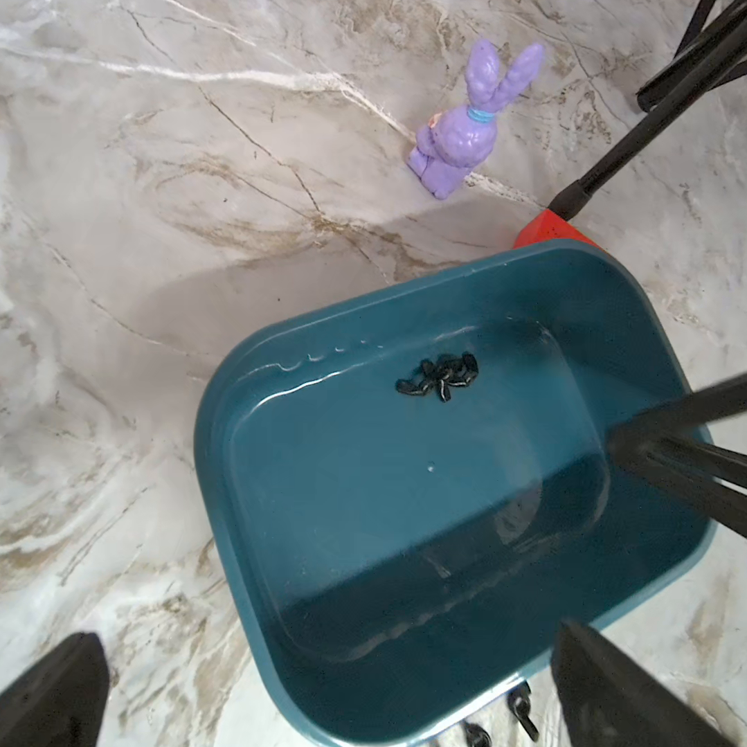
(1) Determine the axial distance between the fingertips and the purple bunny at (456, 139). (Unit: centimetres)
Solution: 22.5 cm
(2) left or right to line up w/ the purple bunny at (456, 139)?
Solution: right
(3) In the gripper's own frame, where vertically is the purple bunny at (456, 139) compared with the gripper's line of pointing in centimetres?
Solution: 8.7 cm up
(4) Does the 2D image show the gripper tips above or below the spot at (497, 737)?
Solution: above
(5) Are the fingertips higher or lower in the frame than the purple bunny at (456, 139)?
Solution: lower
